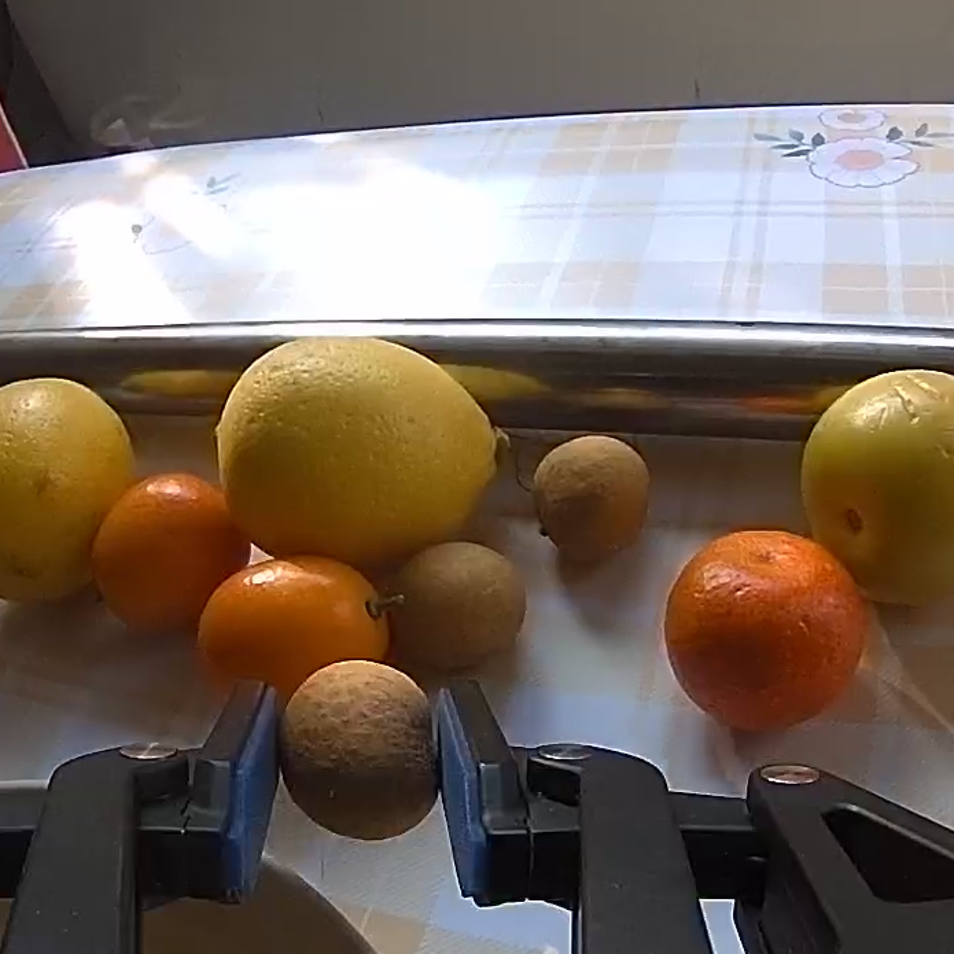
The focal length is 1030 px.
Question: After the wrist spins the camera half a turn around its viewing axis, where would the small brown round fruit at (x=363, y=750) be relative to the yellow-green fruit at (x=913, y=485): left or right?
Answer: Right

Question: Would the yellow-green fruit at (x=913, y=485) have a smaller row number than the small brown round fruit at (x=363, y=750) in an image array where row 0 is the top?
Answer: Yes

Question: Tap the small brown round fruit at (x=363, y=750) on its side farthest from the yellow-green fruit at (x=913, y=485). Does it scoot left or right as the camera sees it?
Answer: Right

